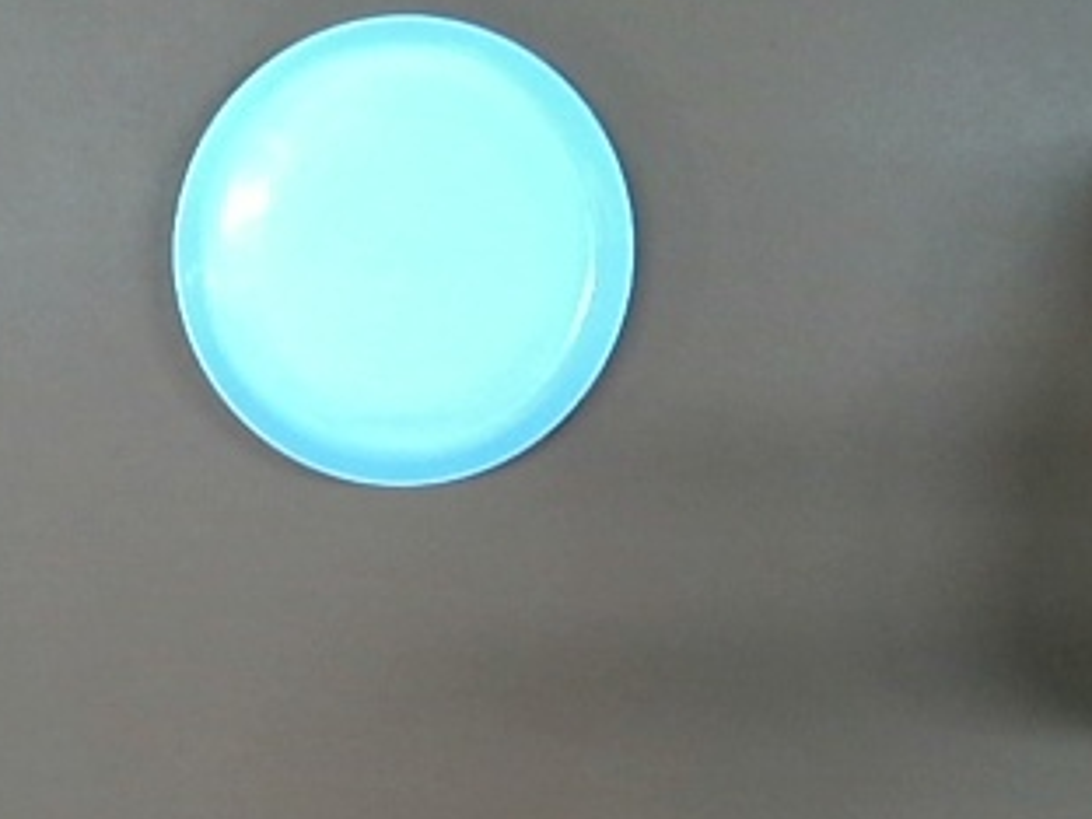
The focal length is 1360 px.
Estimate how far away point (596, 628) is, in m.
0.600
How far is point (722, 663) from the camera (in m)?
0.603
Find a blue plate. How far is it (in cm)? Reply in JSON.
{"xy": [404, 225], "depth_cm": 55.8}
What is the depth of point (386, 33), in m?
0.534
